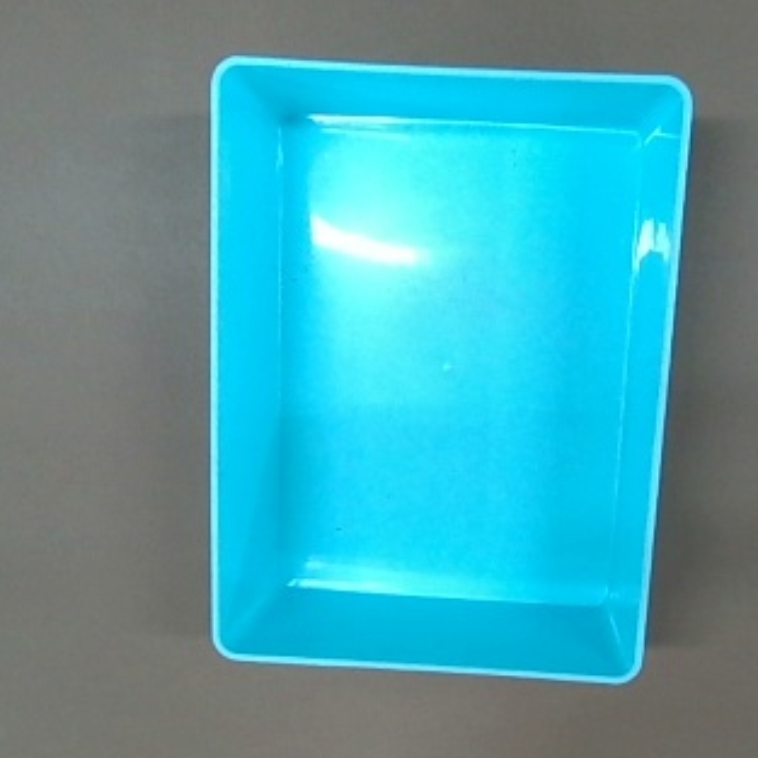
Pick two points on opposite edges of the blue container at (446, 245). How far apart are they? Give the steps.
True size ≈ 24.2 cm
Edge pixels: (214, 360), (666, 380)
Size in pixels = √((666 - 214)² + (380 - 360)²) = 452 px
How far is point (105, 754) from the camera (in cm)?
64.8
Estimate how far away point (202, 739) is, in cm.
64.5
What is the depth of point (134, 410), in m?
0.600
